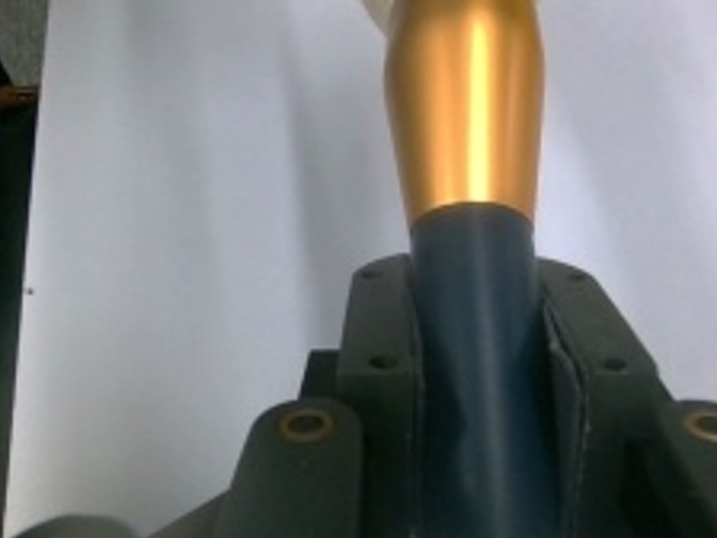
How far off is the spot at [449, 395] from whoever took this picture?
About 7.8 cm

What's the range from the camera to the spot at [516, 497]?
About 7.4 cm

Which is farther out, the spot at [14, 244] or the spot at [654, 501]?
The spot at [14, 244]

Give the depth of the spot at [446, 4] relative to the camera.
About 9.0 cm

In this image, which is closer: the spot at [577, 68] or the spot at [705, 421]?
The spot at [705, 421]

